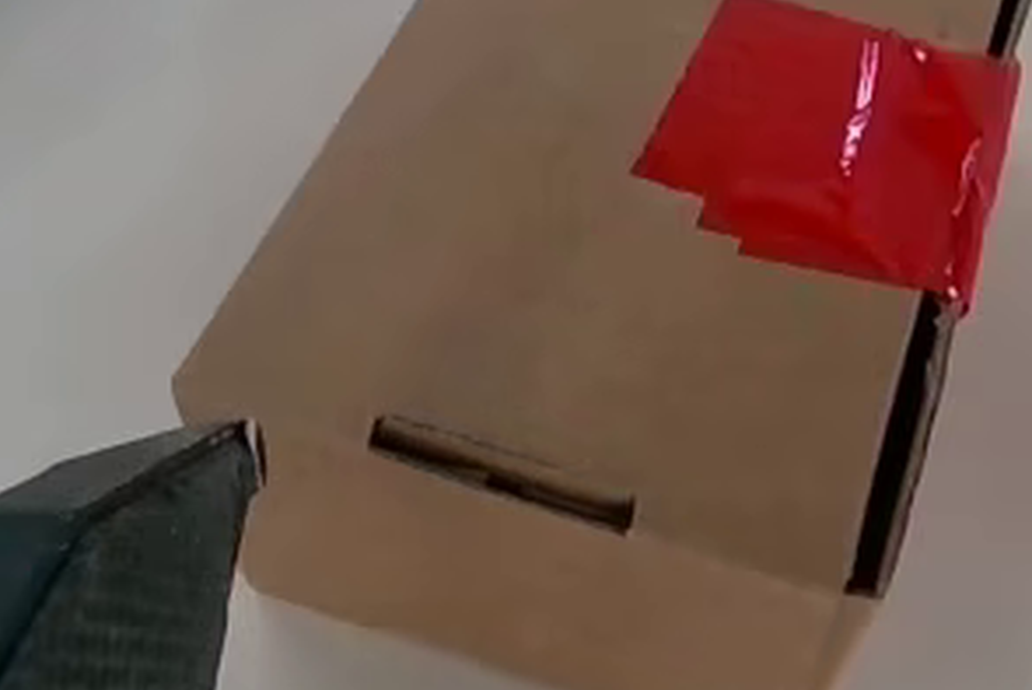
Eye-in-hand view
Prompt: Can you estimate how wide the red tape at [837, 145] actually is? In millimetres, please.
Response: I'd say 50 mm.

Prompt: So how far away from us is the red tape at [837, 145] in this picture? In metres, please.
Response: About 0.205 m from the camera.

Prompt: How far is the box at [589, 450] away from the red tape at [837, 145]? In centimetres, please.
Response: It's about 6.4 cm.

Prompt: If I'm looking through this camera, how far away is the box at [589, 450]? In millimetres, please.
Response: I'd say 173 mm.

